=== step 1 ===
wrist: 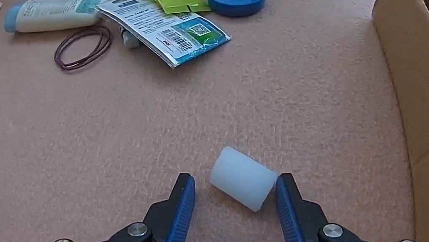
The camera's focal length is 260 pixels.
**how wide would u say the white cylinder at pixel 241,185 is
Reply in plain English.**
It's about 2.1 cm across.

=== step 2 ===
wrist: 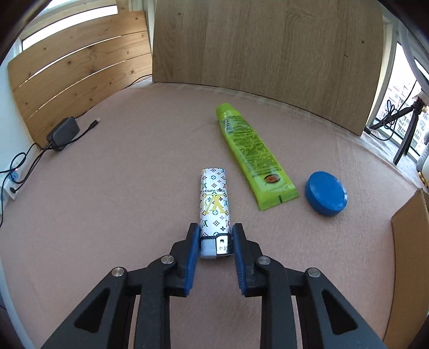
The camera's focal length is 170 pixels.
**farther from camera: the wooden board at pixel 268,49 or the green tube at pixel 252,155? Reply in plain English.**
My answer is the wooden board.

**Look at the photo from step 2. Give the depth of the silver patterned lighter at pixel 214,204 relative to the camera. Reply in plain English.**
Roughly 12.6 cm.

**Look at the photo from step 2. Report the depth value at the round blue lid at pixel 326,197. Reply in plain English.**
About 13.1 cm from the camera.

